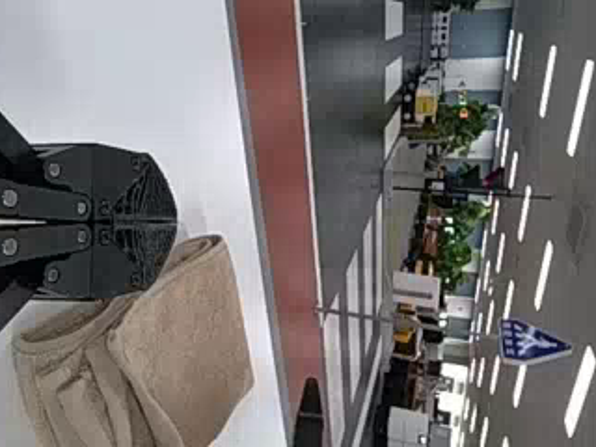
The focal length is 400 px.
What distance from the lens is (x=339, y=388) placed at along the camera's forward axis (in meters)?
4.911

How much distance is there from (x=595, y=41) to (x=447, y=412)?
9797 mm

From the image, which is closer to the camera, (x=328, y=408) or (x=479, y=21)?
(x=328, y=408)

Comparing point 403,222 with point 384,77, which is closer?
point 384,77

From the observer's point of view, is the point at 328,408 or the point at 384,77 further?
the point at 384,77

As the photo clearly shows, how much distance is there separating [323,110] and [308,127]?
43.7cm

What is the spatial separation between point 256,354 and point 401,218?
8841mm

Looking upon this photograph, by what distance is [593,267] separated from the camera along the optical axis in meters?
4.473

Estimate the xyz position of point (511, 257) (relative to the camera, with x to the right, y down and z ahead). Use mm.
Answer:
(4967, 804, 9197)

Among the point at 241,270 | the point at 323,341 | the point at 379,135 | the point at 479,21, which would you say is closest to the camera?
the point at 241,270

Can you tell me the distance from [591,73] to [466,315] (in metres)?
9.830

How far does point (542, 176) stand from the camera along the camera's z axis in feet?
23.287

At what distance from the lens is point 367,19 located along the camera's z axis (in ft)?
16.065

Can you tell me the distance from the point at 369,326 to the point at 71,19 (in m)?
6.753

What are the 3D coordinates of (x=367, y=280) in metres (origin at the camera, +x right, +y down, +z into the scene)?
(1.051, 0.853, 6.035)

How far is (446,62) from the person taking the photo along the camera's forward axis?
46.073ft

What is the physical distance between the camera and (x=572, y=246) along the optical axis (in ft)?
17.180

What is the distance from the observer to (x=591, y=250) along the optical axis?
4552 millimetres

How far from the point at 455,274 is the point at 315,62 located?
9.051 metres

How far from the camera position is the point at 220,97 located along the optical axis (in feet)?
1.479

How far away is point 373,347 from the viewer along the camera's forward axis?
702.0 centimetres

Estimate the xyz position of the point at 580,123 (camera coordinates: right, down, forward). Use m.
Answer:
(3.804, -1.345, 5.261)

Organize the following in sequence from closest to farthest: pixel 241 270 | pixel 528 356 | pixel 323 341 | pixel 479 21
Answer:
pixel 241 270
pixel 528 356
pixel 323 341
pixel 479 21
